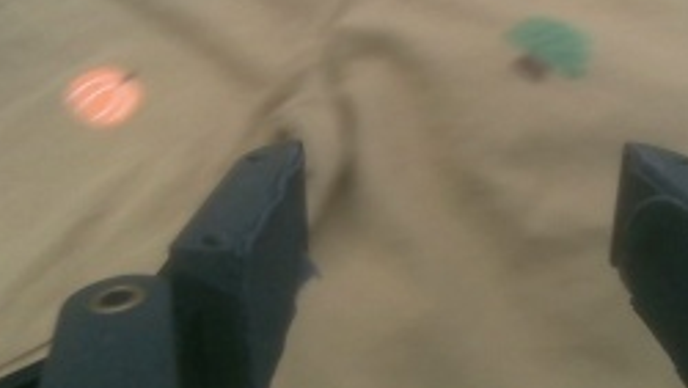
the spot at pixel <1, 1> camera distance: 26.3 cm
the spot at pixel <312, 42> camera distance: 24.2 cm
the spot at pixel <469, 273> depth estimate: 19.4 cm
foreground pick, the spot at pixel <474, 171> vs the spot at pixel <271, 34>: the spot at pixel <474, 171>
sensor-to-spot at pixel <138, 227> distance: 21.1 cm
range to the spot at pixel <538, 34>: 23.6 cm
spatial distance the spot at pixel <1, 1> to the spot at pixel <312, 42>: 13.6 cm
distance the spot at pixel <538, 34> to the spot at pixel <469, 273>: 10.8 cm
